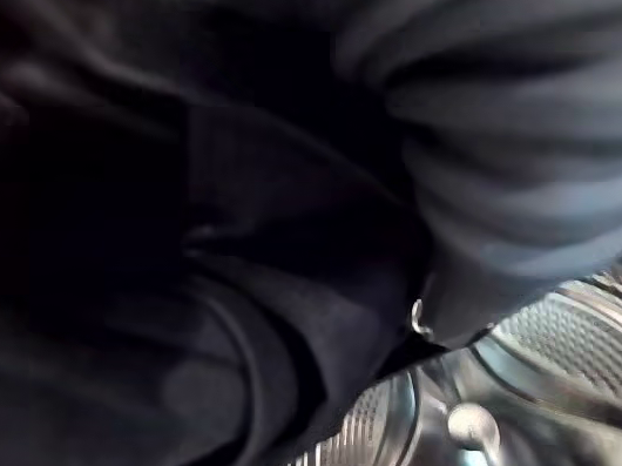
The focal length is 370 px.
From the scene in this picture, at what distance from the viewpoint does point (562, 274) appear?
6.9 centimetres

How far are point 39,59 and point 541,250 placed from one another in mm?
107

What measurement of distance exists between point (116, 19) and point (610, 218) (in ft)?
0.32

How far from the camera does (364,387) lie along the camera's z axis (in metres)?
0.08

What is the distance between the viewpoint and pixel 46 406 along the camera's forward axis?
0.04m

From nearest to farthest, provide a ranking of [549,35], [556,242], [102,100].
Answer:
[549,35] → [556,242] → [102,100]

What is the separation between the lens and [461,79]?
0.05m

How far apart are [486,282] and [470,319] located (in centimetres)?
1.3

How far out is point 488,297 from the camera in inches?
2.91

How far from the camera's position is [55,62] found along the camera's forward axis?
0.08m

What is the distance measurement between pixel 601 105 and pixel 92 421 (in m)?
0.07

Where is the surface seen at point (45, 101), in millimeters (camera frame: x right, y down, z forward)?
(-56, -28, 85)

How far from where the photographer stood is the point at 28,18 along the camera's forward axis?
3.05 inches

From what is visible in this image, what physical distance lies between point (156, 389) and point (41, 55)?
7.2 cm

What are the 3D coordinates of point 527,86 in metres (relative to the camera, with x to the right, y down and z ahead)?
(0.027, -0.018, 0.045)

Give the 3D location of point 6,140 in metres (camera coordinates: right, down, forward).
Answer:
(-0.059, -0.018, 0.078)

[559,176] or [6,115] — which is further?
[6,115]

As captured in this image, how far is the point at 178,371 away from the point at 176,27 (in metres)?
0.06

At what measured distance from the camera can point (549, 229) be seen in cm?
5.9

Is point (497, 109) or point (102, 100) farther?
point (102, 100)

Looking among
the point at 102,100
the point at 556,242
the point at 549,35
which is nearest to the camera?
the point at 549,35

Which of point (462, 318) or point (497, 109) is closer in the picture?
point (497, 109)

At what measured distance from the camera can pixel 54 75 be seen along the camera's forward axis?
3.26 inches
